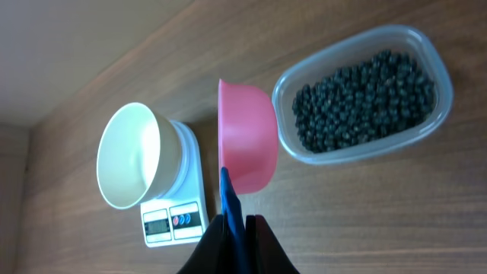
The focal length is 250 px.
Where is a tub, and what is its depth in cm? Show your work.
Pixel: (343, 158)
Edge pixels: (340, 42), (382, 154)
Size in pixels = √((382 − 340)² + (154 − 42)²) = 120 px
Physical size ≈ 12.4 cm
Distance = focal length × physical size / size in pixels = 250 × 12.4 / 120 = 25.8 cm
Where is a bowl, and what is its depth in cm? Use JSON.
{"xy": [130, 155], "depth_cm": 46.1}
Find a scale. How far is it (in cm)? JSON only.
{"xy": [171, 221], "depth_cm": 42.3}
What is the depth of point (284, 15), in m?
0.394
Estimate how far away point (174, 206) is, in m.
0.421
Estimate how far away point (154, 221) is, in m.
0.444
